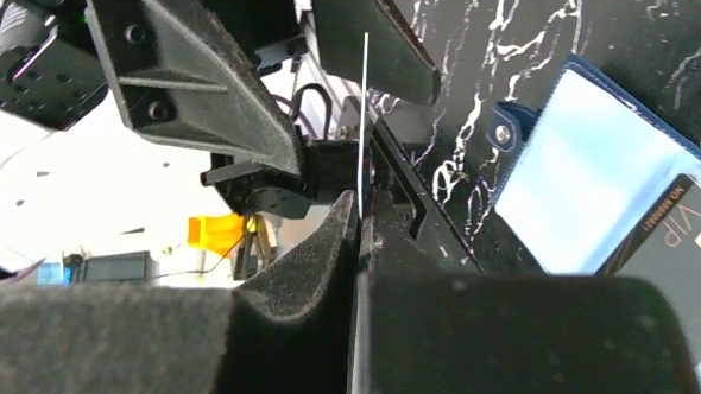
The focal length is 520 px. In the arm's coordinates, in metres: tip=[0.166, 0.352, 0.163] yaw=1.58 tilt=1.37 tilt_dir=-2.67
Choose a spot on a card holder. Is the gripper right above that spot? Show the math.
Card holder: at (604, 158)
Where the gripper would land: (675, 209)
Offset right in the image ≈ -0.030 m
Offset up in the image ≈ 0.025 m
Image right, in the arm's axes = (cos(yaw), sin(yaw)) = (cos(1.58), sin(1.58)) = (-0.009, 1.000)
Image up, in the arm's axes = (-sin(yaw), cos(yaw)) = (-1.000, -0.009)
Move = offset right × image right + offset up × image up = -0.030 × (-0.009, 1.000) + 0.025 × (-1.000, -0.009) = (-0.025, -0.030) m
New position = tip + move = (0.166, 0.352) + (-0.025, -0.030) = (0.141, 0.322) m
Distance to move = √((-0.025)² + (-0.030)²) = 0.039 m
Lined up (within 0.02 m)? 0.039 ≥ 0.02, so no
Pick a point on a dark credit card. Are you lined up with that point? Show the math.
Dark credit card: at (687, 248)
Where the gripper would land: (675, 209)
Offset right in the image ≈ 0.003 m
Offset up in the image ≈ -0.015 m
Image right, in the arm's axes = (cos(yaw), sin(yaw)) = (cos(1.58), sin(1.58)) = (-0.009, 1.000)
Image up, in the arm's axes = (-sin(yaw), cos(yaw)) = (-1.000, -0.009)
Move = offset right × image right + offset up × image up = 0.003 × (-0.009, 1.000) + (-0.015) × (-1.000, -0.009) = (0.015, 0.003) m
New position = tip + move = (0.166, 0.352) + (0.015, 0.003) = (0.181, 0.355) m
Distance to move = √(0.015² + 0.003²) = 0.015 m
Lined up (within 0.02 m)? 0.015 < 0.02, so yes
